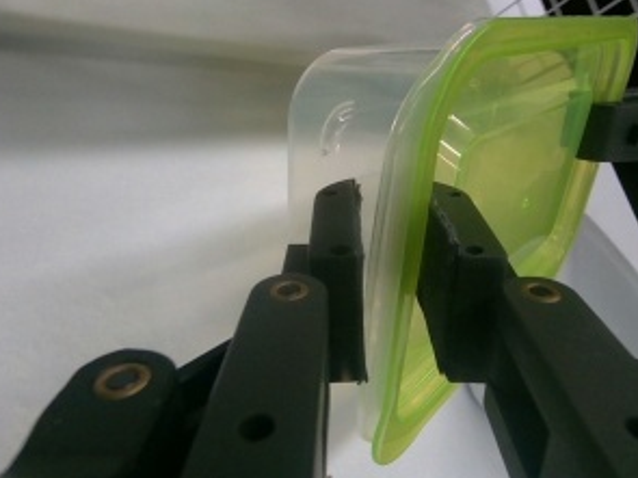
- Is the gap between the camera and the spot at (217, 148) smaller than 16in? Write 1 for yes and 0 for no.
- 1
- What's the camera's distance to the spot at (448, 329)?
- I'd say 8.6cm.
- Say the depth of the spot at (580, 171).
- Its depth is about 19.1cm.
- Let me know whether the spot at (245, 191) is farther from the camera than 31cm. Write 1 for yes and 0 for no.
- 0
